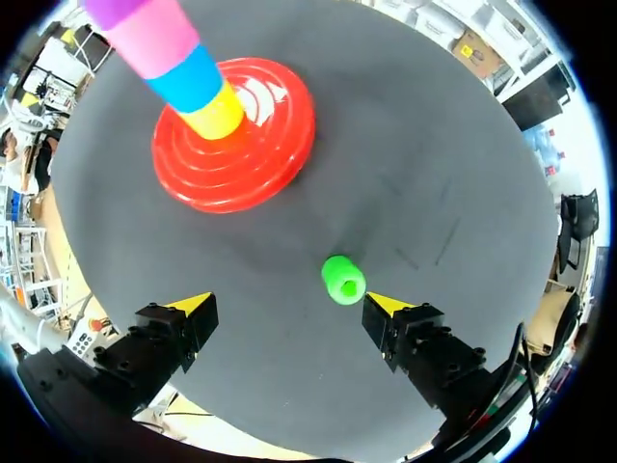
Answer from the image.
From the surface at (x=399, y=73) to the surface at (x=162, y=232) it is 13.2 inches.
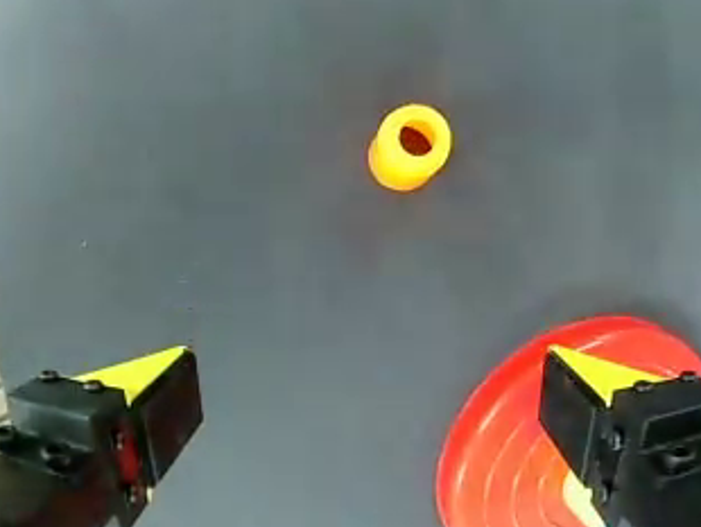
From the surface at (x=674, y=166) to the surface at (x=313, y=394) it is 9.2 inches.
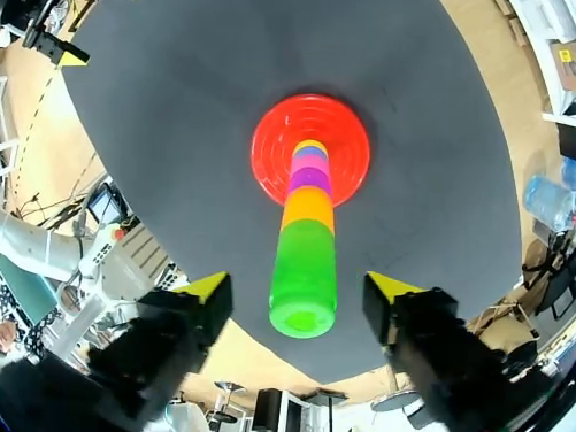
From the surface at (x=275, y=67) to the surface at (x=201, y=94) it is 4.7 inches.
